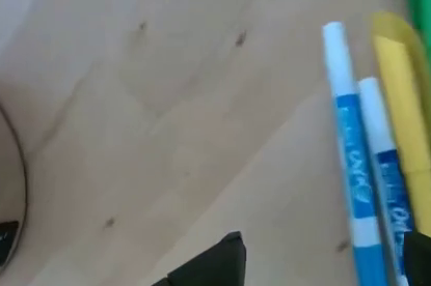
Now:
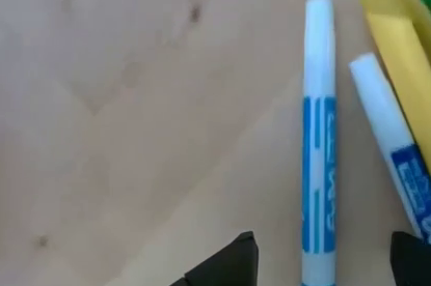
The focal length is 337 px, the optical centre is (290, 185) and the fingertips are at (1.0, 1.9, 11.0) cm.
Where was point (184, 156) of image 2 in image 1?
[228, 151]
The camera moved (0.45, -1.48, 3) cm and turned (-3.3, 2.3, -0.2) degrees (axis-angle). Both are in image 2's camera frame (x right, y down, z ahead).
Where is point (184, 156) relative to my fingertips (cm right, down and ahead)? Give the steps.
Same point in image 1: (228, 151)
Lens distortion: small
With the camera's turn undone = (228, 151) rotated by (3.3, -2.3, 0.2) degrees = (214, 131)
Shift in x = 214 - 184 = 30 px
Pixels from centre = 214 - 290 = -76 px
Depth = (focal length * move right - pixels from centre * move ahead) / shift = (337 * 0.45 - (-76) * 3) / 30 = (151.65 - (-228)) / 30 = 379.65 / 30 = 12.7 cm
Right of the camera = (x - centre x) * depth / focal length = (184 - 290) * 12.7 / 337 = -4.0 cm
Down from the camera = (y - centre y) * depth / focal length = (156 - 185) * 12.7 / 337 = -1.1 cm
From the fingertips = (right, down, depth) - fingertips = (-4.0, -1.1, 12.7) - (1.0, 1.9, 11.0) = (-5.0, -3.0, 1.7) cm
Between the fingers? no
